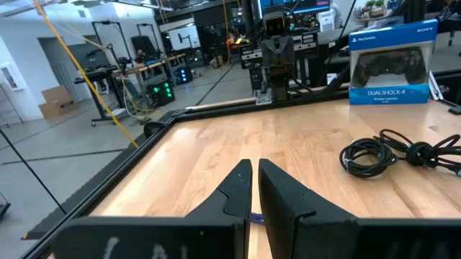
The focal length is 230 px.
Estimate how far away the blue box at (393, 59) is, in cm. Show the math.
True size ~ 18.2 cm
Opposite edges: (393, 26), (393, 103)
Apparent size = 103 - 26 = 77 px
Distance = focal length * true size / apparent size = 230 * 18.2 / 77 = 54.4 cm
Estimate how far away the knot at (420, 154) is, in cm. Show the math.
True size ~ 3.6 cm
Opposite edges: (420, 165), (422, 142)
Apparent size = sqrt((422 - 420)**2 + (165 - 142)**2) = 23 px
Distance = focal length * true size / apparent size = 230 * 3.6 / 23 = 36.0 cm
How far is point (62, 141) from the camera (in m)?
3.955
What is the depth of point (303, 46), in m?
0.547
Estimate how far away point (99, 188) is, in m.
0.460
